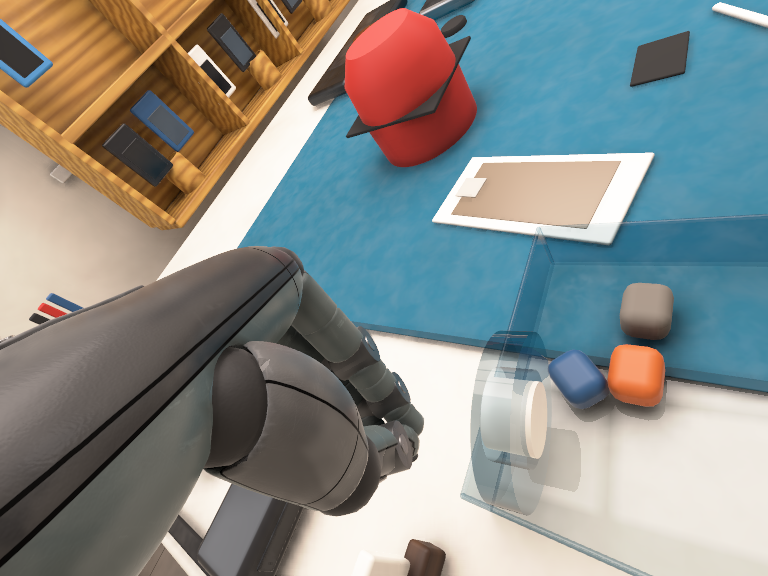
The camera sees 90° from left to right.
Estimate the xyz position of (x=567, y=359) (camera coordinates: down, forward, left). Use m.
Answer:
(0.084, 0.454, -0.217)

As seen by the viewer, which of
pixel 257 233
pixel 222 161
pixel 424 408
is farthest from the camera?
pixel 222 161

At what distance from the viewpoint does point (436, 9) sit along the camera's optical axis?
1369mm

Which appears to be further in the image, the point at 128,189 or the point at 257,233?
the point at 128,189

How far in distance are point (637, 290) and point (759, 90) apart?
40.1 centimetres

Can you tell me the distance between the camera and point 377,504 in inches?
21.23

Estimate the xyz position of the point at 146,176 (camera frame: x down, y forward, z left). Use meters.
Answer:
(-0.444, 1.528, 0.946)

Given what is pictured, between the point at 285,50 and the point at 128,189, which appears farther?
the point at 285,50

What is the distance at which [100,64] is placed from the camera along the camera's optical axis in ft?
5.066

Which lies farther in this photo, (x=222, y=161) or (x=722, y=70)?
(x=222, y=161)

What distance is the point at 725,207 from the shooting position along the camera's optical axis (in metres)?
0.497

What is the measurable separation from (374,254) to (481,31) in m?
0.831

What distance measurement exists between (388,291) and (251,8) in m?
1.912

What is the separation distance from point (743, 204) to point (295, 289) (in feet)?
2.017

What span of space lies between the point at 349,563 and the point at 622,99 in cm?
87.8

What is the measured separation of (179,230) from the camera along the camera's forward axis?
1.906 m

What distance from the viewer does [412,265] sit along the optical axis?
75.7 cm

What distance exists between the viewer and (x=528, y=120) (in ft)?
2.655

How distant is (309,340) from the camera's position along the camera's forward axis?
16.1 cm

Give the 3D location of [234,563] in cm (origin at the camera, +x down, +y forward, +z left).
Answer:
(38.0, 52.9, 20.6)

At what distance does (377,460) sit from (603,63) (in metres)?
0.944

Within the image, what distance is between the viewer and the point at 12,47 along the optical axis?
48.10 inches

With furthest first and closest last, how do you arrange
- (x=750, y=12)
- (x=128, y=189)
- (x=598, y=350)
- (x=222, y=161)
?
1. (x=222, y=161)
2. (x=128, y=189)
3. (x=750, y=12)
4. (x=598, y=350)
